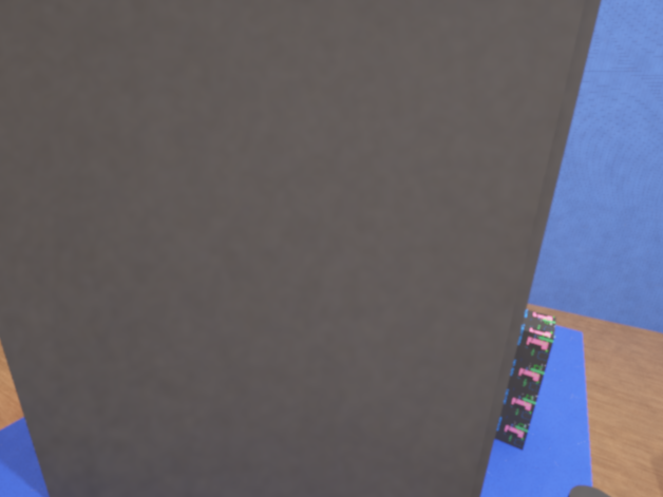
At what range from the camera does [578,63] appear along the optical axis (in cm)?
18.0

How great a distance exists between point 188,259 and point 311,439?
0.17 m

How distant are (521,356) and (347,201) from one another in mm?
435

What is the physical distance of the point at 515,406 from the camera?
559 mm

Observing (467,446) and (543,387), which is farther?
(543,387)

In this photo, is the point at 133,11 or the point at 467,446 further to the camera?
the point at 467,446

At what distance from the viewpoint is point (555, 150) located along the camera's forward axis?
19.4 centimetres

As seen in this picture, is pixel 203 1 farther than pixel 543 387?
No

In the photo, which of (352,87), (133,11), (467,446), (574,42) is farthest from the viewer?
(467,446)

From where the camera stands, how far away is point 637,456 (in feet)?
5.53

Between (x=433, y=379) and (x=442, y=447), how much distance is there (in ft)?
0.19

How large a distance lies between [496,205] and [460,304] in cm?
6.4

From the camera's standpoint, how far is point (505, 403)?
56.7 centimetres

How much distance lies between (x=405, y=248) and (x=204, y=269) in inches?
5.87

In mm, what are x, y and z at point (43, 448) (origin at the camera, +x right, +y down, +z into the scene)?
(-328, 229, 435)

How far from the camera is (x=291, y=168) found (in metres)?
0.24

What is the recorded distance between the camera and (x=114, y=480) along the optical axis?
0.41m

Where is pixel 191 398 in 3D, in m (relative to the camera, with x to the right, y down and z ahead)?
(-0.122, 0.131, 0.332)

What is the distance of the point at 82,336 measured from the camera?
34.9cm

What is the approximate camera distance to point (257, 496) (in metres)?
0.35

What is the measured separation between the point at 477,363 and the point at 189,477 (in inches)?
11.97

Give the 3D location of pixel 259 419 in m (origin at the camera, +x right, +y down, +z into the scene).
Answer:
(-0.060, 0.142, 0.316)

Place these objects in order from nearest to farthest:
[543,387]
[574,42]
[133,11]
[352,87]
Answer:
[574,42]
[352,87]
[133,11]
[543,387]
